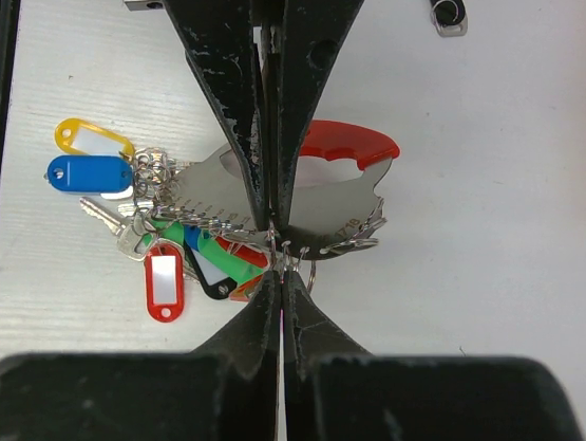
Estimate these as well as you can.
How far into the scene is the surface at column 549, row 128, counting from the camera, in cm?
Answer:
It's about 30.3 cm away.
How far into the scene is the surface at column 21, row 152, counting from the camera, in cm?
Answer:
It's about 24.5 cm away.
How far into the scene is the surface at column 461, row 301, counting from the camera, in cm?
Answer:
It's about 28.5 cm away.
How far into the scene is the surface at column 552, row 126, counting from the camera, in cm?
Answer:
It's about 30.4 cm away.
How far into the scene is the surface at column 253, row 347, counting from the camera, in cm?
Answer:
It's about 8.0 cm away.
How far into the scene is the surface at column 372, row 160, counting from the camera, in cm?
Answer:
It's about 18.3 cm away.
